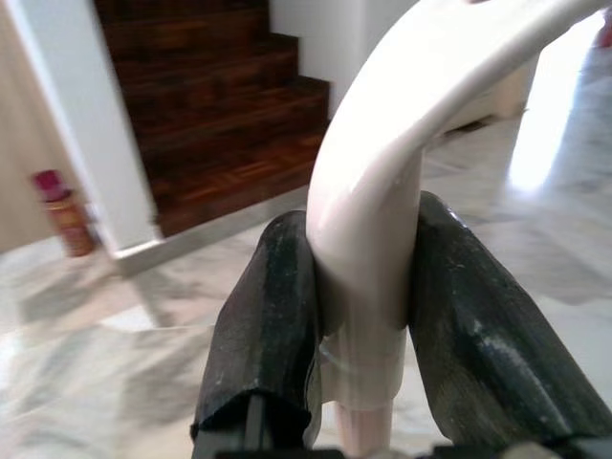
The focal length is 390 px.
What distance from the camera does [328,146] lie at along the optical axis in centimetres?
6.8

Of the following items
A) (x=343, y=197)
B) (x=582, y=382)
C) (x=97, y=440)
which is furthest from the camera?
(x=97, y=440)

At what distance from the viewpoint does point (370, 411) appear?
10.7 centimetres

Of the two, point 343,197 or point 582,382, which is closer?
point 343,197

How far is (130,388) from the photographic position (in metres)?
0.927

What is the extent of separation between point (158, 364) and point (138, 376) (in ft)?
0.167

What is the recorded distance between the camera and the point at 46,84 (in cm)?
93.9

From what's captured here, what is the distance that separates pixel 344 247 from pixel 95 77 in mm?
1108

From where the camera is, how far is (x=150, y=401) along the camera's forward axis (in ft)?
2.945

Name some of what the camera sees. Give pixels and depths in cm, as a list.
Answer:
- curved handle [382,201]: 6.2 cm

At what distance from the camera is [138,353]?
100.9 cm

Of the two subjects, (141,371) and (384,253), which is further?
(141,371)

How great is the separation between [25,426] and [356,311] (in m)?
1.116

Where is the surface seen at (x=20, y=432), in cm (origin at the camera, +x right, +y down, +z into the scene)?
(-63.7, 46.4, 86.6)

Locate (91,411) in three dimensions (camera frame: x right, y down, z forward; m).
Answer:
(-0.496, 0.432, 0.890)

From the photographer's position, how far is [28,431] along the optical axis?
0.867 meters

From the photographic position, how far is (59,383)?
0.953m
